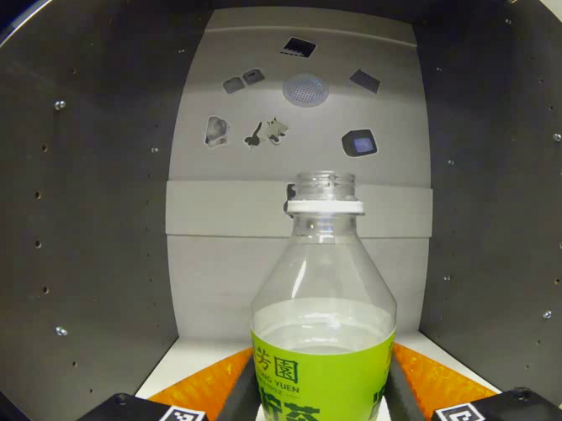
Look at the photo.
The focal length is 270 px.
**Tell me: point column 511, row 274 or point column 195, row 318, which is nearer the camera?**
Point column 511, row 274.

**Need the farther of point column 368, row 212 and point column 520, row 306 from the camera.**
Point column 368, row 212.

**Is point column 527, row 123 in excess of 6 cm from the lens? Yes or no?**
Yes.

